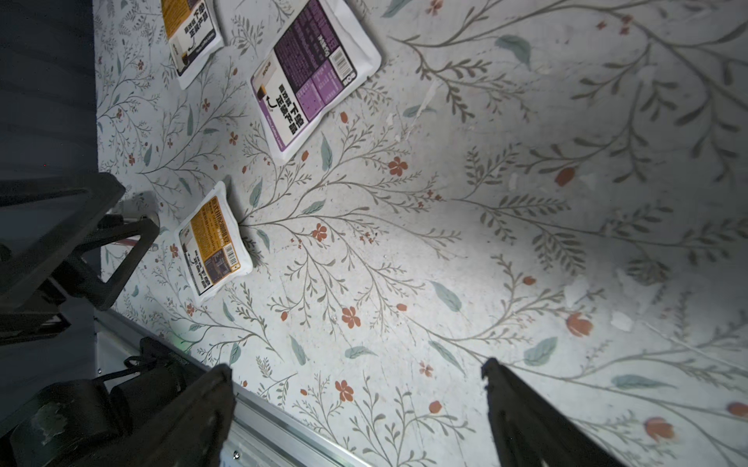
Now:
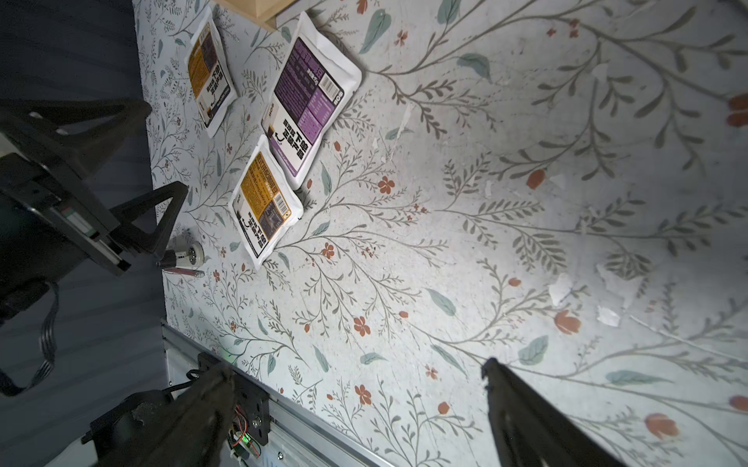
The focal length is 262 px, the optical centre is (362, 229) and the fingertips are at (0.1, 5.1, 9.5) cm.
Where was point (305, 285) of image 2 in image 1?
[287, 268]
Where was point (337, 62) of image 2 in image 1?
[354, 37]
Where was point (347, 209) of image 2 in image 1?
[348, 189]
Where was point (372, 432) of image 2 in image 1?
[350, 431]
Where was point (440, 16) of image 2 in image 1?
out of view
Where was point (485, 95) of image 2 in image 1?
[522, 83]
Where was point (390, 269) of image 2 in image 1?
[392, 257]
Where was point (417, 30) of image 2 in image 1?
[453, 1]
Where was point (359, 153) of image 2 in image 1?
[369, 127]
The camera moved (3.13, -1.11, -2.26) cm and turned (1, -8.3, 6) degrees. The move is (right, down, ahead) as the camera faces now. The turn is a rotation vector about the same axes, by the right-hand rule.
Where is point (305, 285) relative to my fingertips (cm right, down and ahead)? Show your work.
Match in image 1: (287, 268)
Lens distortion: small
Corrected for the turn = (287, 268) rotated by (-1, 8.3, -6) degrees = (331, 277)
Parallax in x = 331 - 305 = 26 px
Pixels from centre = 331 - 362 = -31 px
Depth = (focal length * move right - pixels from centre * move ahead) / parallax = (262 * 3.13 - (-31) * (-2.26)) / 26 = (820.06 - 70.06) / 26 = 750 / 26 = 28.8 cm
Right of the camera ≈ -6.3 cm
Down from the camera ≈ 5.7 cm
Offset = (right, down, depth) - fingertips = (-6.3, 5.7, 28.8) - (0.1, 5.1, 9.5) = (-6.4, 0.6, 19.3) cm
Would the fingertips close on that exact spot? no
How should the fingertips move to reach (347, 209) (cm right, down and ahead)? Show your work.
Match in image 1: (348, 189)
Lens distortion: small
Corrected for the turn = (348, 189) rotated by (-1, 8.3, -6) degrees = (382, 193)
Parallax in x = 382 - 347 = 35 px
Pixels from centre = 382 - 362 = 20 px
Depth = (focal length * move right - pixels from centre * move ahead) / parallax = (262 * 3.13 - 20 * (-2.26)) / 35 = (820.06 - (-45.2)) / 35 = 865.26 / 35 = 24.7 cm
Right of the camera ≈ -1.5 cm
Down from the camera ≈ -1.7 cm
Offset = (right, down, depth) - fingertips = (-1.5, -1.7, 24.7) - (0.1, 5.1, 9.5) = (-1.6, -6.8, 15.2) cm
Would the fingertips close on that exact spot? no
